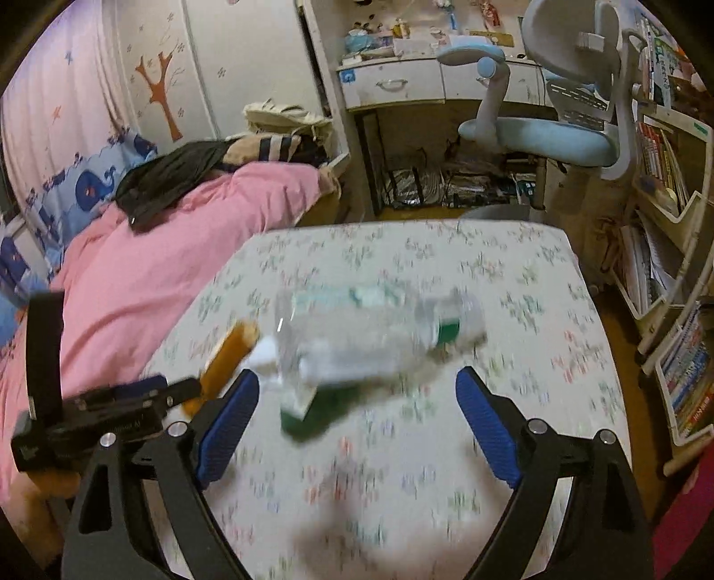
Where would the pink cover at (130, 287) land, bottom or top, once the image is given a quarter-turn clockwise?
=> top
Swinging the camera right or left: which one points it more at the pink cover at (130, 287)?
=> left
